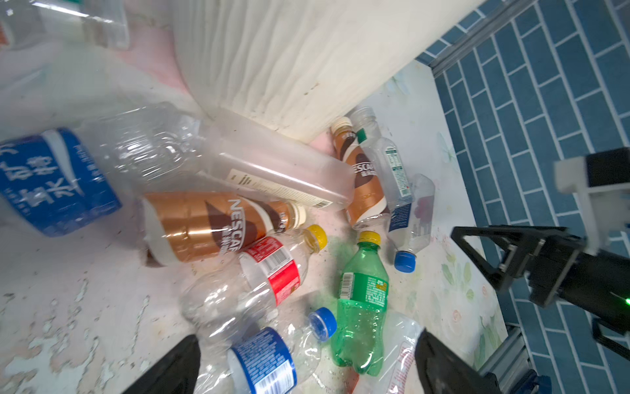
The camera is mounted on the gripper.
Swiping the brown Nescafe bottle @ column 198, row 225 toward the gripper: right or left, from the camera's view?

right

Which border of the image, right or left, is farther from the brown Nescafe bottle @ column 198, row 225?

right

Scanning the photo from top to bottom, which of the green bottle @ column 362, row 304 or the brown Nescafe bottle @ column 198, row 225 would you reach last?

the green bottle

For which would a laser rangefinder at the camera measure a shorter light flight time: the brown Nescafe bottle @ column 198, row 225 or the green bottle @ column 362, row 304?

the brown Nescafe bottle

